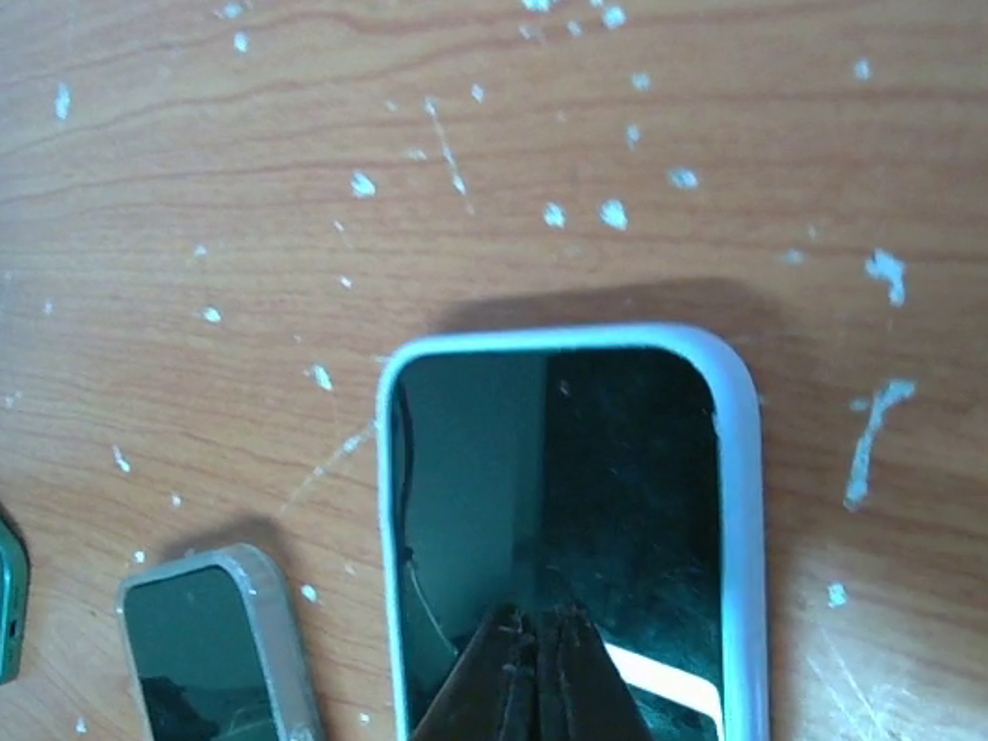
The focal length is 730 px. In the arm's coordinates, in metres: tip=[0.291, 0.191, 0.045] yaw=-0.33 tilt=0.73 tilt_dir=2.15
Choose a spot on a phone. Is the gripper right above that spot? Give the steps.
Phone: pixel (223, 691)
Going straight down, the gripper lands at: (631, 578)
Offset right in the image ≈ -0.121 m
Offset up in the image ≈ -0.053 m
Image right, in the arm's axes = (cos(yaw), sin(yaw)) = (cos(-0.33), sin(-0.33)) = (0.946, -0.324)
Image up, in the arm's axes = (-sin(yaw), cos(yaw)) = (0.324, 0.946)
Move = offset right · image right + offset up · image up = -0.121 · (0.946, -0.324) + (-0.053) · (0.324, 0.946) = (-0.132, -0.011) m
New position = tip + move = (0.291, 0.191) + (-0.132, -0.011) = (0.159, 0.180) m
Distance to move = √((-0.132)² + (-0.011)²) = 0.132 m
Lined up (within 0.02 m)? 0.132 ≥ 0.02, so no
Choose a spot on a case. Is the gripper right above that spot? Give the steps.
Case: pixel (260, 582)
Going straight down, the gripper lands at: (631, 578)
Offset right in the image ≈ -0.107 m
Offset up in the image ≈ -0.022 m
Image right, in the arm's axes = (cos(yaw), sin(yaw)) = (cos(-0.33), sin(-0.33)) = (0.946, -0.324)
Image up, in the arm's axes = (-sin(yaw), cos(yaw)) = (0.324, 0.946)
Move = offset right · image right + offset up · image up = -0.107 · (0.946, -0.324) + (-0.022) · (0.324, 0.946) = (-0.108, 0.014) m
New position = tip + move = (0.291, 0.191) + (-0.108, 0.014) = (0.183, 0.205) m
Distance to move = √((-0.108)² + 0.014²) = 0.109 m
Lined up (within 0.02 m)? 0.109 ≥ 0.02, so no
